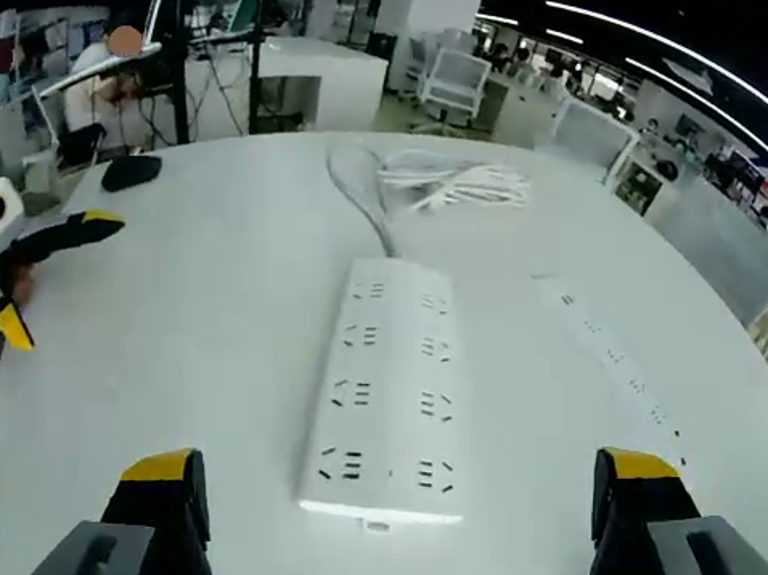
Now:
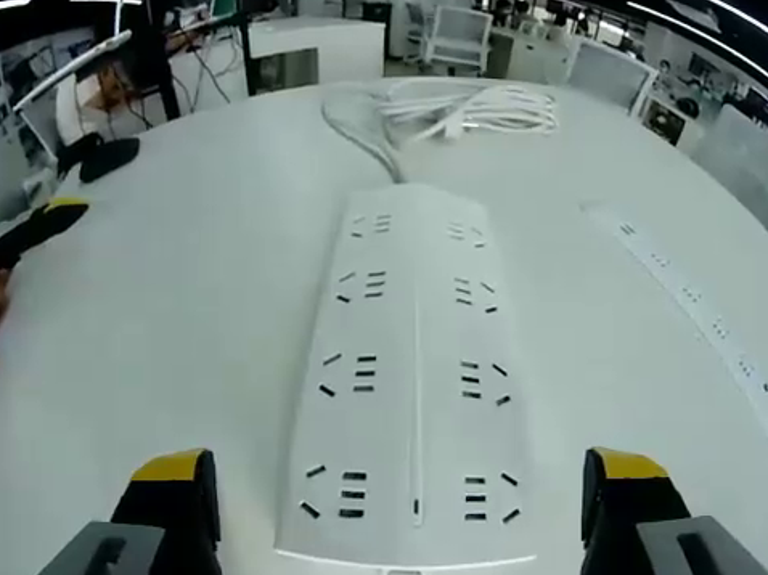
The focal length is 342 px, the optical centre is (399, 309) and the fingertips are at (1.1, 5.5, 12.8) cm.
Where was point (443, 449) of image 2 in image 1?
[408, 443]
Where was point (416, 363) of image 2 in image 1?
[395, 390]
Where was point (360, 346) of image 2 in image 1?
[359, 376]
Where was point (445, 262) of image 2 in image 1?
[418, 324]
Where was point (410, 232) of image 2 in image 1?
[396, 299]
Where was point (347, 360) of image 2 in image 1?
[350, 384]
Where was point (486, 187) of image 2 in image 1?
[457, 256]
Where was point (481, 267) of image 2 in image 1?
[442, 329]
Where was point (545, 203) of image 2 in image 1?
[502, 275]
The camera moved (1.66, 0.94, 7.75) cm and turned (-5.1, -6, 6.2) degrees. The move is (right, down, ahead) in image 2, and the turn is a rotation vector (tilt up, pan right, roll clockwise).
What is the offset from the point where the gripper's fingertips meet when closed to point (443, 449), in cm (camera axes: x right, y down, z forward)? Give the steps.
In image 1: (408, 443)
Lens distortion: small
With the camera's turn undone = (408, 443) rotated by (5.1, 6, -6.2) degrees = (456, 407)
Shift in y = 407 - 449 = -42 px
Pixels from centre = 407 - 309 = 98 px
Depth = (focal length · move down - pixels from centre · move ahead) / shift = (342 · 0.94 - 98 · 7.75) / (-42) = (321.48 - 759.5) / (-42) = -438.02 / (-42) = 10.4 cm
Right of the camera ≈ 1.5 cm
Down from the camera ≈ 4.6 cm
From the fingertips = (right, down, depth) - fingertips = (1.5, 4.6, 10.4) - (1.1, 5.5, 12.8) = (0.4, -0.9, -2.4) cm
Is that point where the fingertips would close? yes
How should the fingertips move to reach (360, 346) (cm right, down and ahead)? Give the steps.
In image 1: (359, 376)
Lens distortion: small
With the camera's turn undone = (359, 376) rotated by (5.1, 6, -6.2) degrees = (401, 347)
Shift in x = 401 - 360 = 41 px
Pixels from centre = 401 - 399 = 2 px
Depth = (focal length · move right - pixels from centre · move ahead) / shift = (342 · 1.66 - 2 · 7.75) / 41 = (567.72 - 15.5) / 41 = 552.22 / 41 = 13.5 cm
Right of the camera = (x - centre x) · depth / focal length = (360 - 399) · 13.5 / 342 = -1.5 cm
Down from the camera = (y - centre y) · depth / focal length = (346 - 309) · 13.5 / 342 = 1.5 cm
From the fingertips = (right, down, depth) - fingertips = (-1.5, 1.5, 13.5) - (1.1, 5.5, 12.8) = (-2.6, -4.0, 0.7) cm
Is that point where the fingertips would close? no
